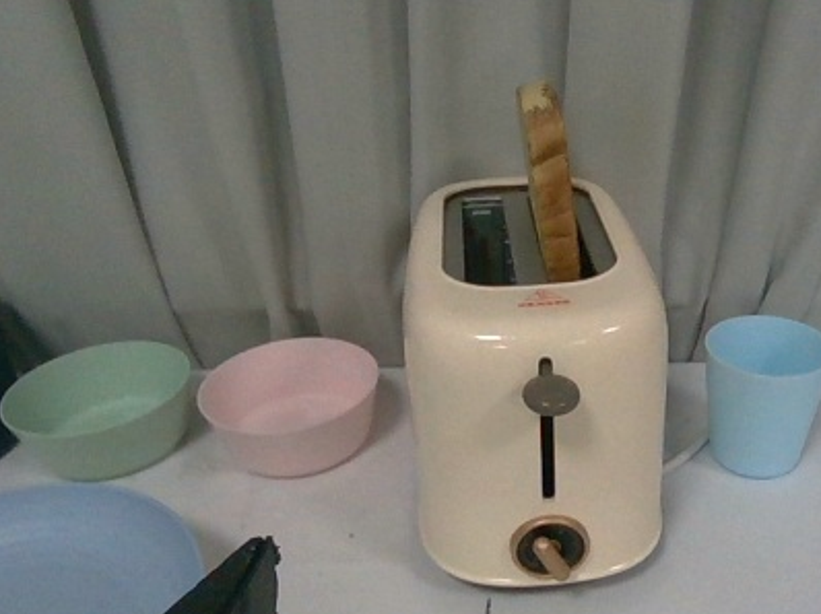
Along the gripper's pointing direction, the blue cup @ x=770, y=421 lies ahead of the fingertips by 32.5 cm.
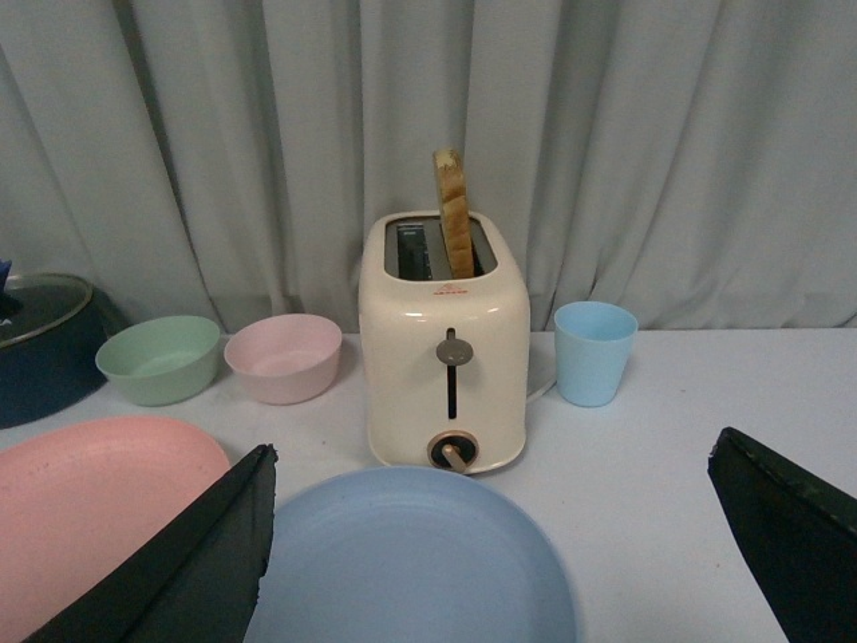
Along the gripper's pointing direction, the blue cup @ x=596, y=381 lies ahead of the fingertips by 32.7 cm.
